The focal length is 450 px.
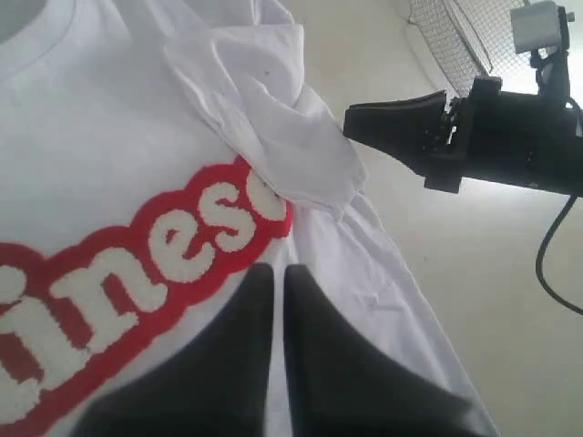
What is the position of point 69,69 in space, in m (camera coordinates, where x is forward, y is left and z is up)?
(0.245, 0.119, 0.069)

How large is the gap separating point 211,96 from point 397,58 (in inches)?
9.95

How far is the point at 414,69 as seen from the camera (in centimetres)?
48.5

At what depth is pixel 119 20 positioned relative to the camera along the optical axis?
26.9 cm

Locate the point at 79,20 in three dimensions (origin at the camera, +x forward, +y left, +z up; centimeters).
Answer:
(24.6, 11.4, 9.7)

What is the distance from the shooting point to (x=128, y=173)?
0.827 feet

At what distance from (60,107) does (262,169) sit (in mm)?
121

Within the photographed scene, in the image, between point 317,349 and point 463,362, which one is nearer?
point 317,349

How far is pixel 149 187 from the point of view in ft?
0.845

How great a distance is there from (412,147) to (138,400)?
0.895 feet

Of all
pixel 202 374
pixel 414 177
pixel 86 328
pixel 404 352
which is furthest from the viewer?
pixel 414 177

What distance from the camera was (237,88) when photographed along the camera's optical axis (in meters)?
0.309

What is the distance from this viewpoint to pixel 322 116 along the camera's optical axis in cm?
34.2

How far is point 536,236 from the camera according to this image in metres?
0.552

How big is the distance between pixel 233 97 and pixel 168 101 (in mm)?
47

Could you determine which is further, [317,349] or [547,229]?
[547,229]

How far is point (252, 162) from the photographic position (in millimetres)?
291

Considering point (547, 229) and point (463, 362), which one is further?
point (547, 229)

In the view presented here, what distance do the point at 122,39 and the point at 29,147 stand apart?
8.7 centimetres

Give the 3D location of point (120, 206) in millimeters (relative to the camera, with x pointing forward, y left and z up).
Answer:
(246, 92, -5)

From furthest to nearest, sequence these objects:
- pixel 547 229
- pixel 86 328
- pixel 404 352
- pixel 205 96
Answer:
1. pixel 547 229
2. pixel 404 352
3. pixel 205 96
4. pixel 86 328

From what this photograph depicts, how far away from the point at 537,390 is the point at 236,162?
0.403m

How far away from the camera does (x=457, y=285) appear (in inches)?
16.88
